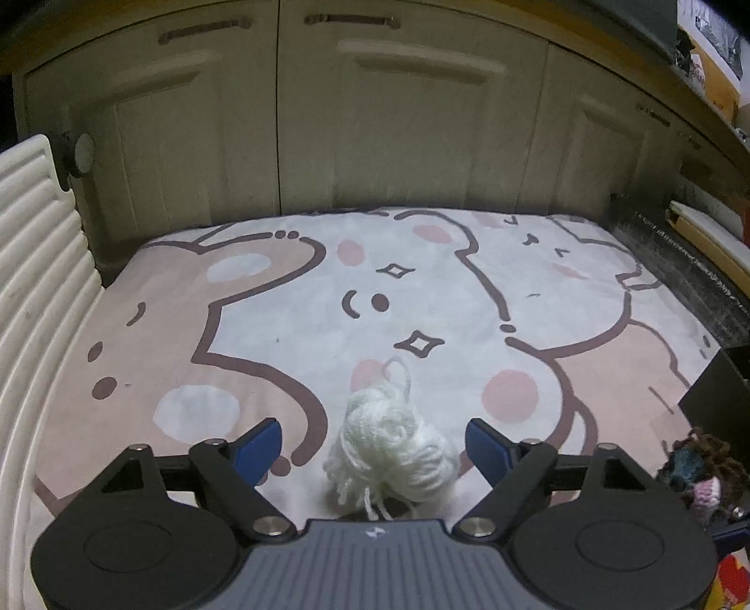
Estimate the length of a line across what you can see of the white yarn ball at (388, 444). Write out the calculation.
Physical span ≈ 5.3 cm
Endpoints: (331, 479), (426, 421)
Span in the image = √((426 - 331)² + (479 - 421)²) = 111 px
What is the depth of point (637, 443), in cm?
19.7
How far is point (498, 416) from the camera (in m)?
0.213
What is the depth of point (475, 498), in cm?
17.2
